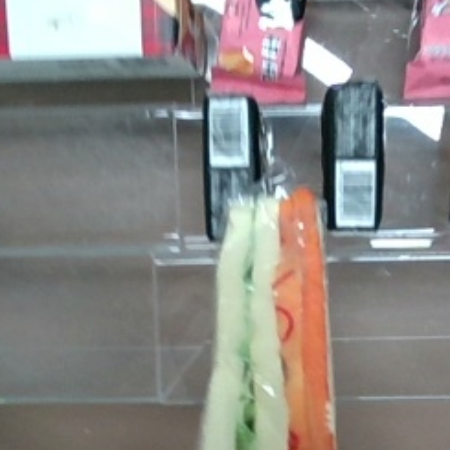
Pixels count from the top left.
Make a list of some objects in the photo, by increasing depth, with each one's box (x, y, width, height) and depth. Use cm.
- black wrapped package: [321, 81, 63, 149]; 34.7 cm
- black wrapped package: [202, 96, 62, 145]; 35.2 cm

